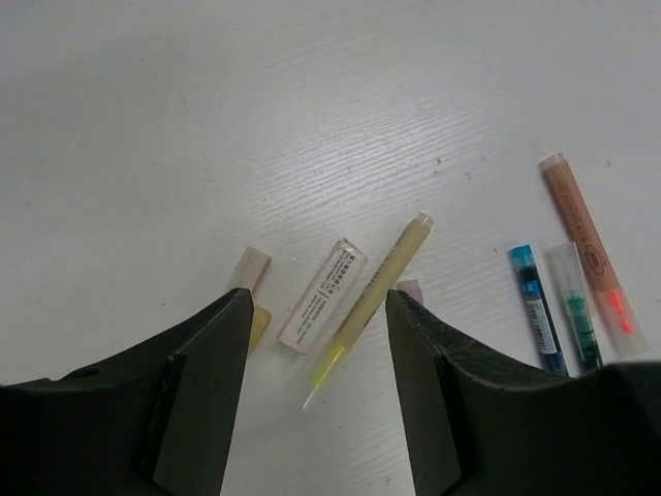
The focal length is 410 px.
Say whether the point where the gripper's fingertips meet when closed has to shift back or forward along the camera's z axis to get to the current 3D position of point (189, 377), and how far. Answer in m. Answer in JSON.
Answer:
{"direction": "back", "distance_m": 0.063}

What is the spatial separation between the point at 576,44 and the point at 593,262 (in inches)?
5.10

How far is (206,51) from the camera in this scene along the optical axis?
221 mm

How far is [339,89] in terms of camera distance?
0.736ft

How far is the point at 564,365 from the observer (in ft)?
0.706

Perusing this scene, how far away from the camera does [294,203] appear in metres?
0.218

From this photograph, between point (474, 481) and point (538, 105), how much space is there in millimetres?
227

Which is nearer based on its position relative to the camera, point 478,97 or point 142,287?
point 142,287

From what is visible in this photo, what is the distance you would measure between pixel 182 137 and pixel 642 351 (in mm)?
282

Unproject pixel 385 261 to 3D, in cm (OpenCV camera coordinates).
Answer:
(2.8, 0.4, 21.3)

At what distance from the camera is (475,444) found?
0.200 feet

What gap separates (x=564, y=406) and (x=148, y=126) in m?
0.229

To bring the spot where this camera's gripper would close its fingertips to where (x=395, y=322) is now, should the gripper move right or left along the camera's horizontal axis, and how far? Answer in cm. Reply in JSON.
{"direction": "right", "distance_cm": 2.6}

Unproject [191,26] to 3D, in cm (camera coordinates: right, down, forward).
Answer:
(-7.8, -12.6, 22.1)

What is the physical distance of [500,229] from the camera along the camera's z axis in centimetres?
22.5

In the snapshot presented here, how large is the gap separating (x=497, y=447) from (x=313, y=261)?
0.165m

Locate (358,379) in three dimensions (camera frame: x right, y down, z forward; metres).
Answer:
(0.013, 0.067, 0.214)

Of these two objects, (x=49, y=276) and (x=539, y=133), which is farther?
(x=539, y=133)

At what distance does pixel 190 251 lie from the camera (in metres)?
0.212

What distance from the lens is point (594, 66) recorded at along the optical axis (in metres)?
0.236

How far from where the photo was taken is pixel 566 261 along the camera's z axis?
222mm

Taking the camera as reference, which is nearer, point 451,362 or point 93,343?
point 451,362

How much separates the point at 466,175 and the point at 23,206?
0.780 feet

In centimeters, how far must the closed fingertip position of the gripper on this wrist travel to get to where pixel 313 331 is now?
4.0

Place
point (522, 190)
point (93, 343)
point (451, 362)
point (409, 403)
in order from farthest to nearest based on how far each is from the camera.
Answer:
point (522, 190)
point (93, 343)
point (409, 403)
point (451, 362)

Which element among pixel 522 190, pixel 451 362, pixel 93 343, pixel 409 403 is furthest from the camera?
pixel 522 190

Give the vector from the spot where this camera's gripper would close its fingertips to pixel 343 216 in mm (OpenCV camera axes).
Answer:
(11, -36, 70)
